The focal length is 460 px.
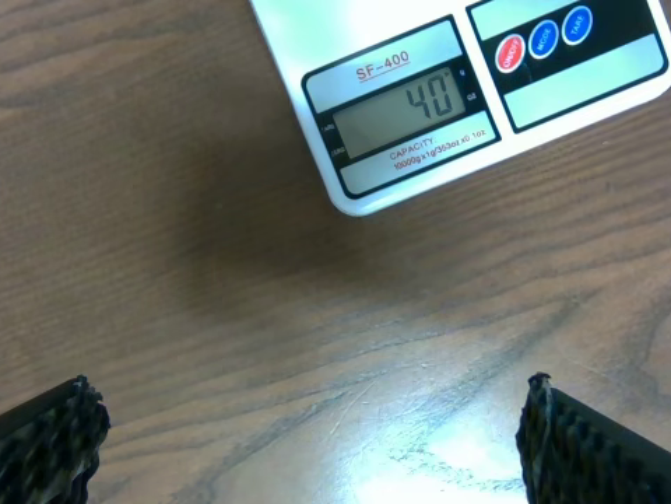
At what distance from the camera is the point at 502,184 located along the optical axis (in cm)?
20.1

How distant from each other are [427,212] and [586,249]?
0.069m

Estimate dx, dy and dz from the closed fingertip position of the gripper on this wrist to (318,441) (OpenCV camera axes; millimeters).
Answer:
(-2, 48, 100)

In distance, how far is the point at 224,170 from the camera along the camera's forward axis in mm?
206

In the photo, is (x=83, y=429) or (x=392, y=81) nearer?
(x=83, y=429)

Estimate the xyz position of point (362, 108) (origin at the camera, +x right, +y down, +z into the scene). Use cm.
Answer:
(1.1, -5.9, 18.7)

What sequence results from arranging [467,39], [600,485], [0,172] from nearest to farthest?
[600,485], [467,39], [0,172]

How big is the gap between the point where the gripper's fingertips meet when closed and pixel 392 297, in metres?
0.109

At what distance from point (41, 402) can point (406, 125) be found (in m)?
0.157

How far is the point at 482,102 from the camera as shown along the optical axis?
188mm

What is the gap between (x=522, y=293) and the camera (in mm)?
197

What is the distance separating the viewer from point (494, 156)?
0.188m

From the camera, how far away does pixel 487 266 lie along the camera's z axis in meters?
0.198

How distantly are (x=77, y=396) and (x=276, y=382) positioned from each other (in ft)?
0.378

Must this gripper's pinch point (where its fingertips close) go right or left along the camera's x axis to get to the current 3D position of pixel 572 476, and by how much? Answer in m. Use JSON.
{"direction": "right", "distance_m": 0.048}

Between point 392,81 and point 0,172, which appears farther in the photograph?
point 0,172

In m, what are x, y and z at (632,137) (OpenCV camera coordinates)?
(0.128, -0.049, 0.200)

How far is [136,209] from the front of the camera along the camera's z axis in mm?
206

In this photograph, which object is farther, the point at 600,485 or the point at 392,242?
the point at 392,242

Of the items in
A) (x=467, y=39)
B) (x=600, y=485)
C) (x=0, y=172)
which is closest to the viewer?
(x=600, y=485)

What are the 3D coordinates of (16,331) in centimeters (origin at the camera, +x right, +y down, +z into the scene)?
(-14.9, 3.7, 20.4)

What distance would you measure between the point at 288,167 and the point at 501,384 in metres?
0.131

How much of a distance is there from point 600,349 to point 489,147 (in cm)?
9.6

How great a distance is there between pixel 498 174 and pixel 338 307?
0.091 meters

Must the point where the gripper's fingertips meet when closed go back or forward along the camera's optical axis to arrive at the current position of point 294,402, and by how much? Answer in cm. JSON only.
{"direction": "forward", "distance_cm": 10.2}

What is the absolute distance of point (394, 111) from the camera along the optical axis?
0.615 ft

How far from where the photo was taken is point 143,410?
0.199m
